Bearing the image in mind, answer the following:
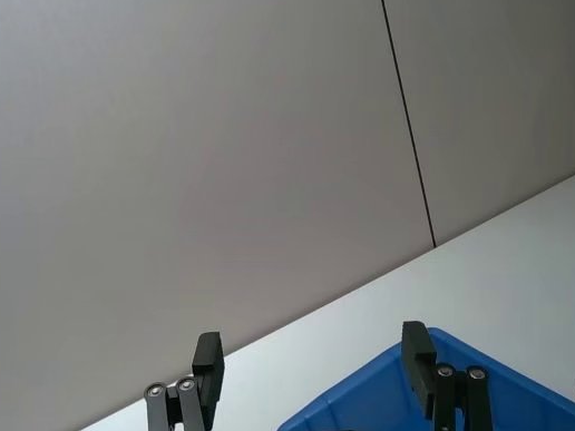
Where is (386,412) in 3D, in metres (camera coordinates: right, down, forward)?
(0.087, 0.173, 0.392)

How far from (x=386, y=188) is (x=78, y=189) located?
1.312 feet

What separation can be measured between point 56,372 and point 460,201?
59.9 centimetres

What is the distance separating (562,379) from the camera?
1.322 feet

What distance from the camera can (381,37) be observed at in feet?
1.902

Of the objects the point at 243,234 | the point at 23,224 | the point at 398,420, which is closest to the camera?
the point at 398,420

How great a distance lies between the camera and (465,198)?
689 mm

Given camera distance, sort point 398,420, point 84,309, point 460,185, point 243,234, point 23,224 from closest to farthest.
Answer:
point 398,420 → point 23,224 → point 84,309 → point 243,234 → point 460,185

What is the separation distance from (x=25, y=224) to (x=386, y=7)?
20.21 inches

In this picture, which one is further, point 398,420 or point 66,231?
point 66,231

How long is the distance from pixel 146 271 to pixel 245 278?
0.124 m

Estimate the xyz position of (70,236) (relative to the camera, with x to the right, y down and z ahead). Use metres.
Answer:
(-0.238, 0.023, 0.482)

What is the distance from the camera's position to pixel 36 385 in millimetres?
499

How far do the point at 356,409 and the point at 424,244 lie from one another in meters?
0.358

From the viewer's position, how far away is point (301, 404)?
0.464 m

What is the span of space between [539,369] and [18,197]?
54.7cm

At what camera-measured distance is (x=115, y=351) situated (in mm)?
526

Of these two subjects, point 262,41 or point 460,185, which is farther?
point 460,185

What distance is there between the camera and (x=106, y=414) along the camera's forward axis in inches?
21.09

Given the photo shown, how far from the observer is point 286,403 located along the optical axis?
0.472 meters

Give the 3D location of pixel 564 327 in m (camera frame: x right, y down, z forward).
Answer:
(0.288, 0.117, 0.458)

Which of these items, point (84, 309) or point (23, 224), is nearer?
point (23, 224)

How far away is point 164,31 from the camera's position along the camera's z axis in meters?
0.477
